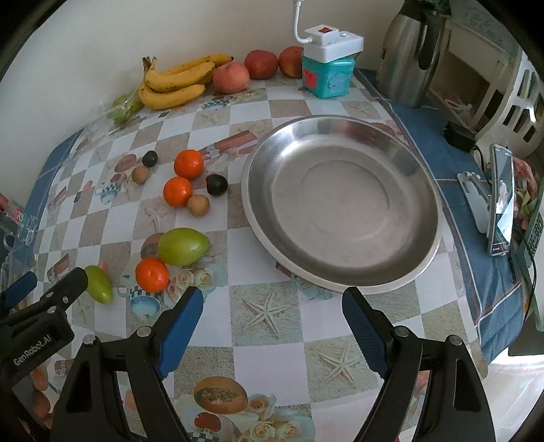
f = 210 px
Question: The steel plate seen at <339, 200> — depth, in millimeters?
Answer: 233

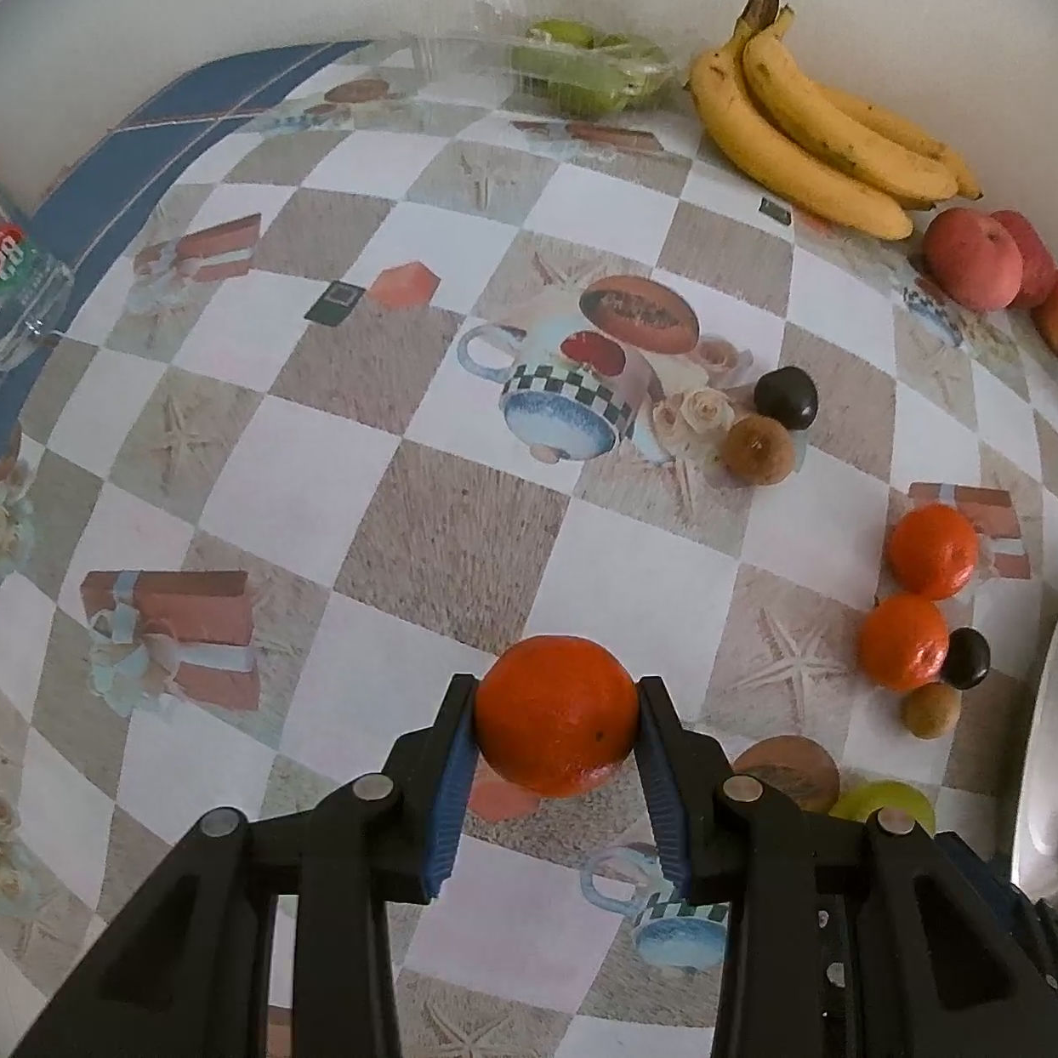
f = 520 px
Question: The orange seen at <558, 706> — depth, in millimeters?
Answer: 98

